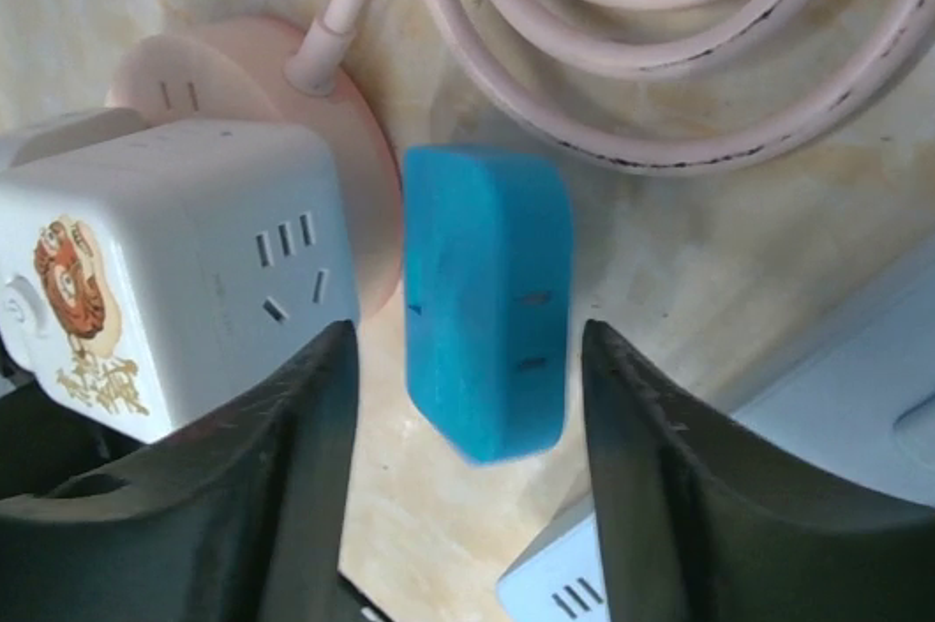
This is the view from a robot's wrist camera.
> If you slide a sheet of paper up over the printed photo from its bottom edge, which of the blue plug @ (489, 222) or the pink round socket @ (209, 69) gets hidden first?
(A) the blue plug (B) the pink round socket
A
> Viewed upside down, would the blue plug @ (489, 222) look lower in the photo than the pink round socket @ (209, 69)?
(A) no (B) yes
A
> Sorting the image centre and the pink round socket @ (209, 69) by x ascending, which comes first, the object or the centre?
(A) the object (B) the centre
A
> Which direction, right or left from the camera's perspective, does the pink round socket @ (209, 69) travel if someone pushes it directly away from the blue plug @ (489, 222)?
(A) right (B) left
B
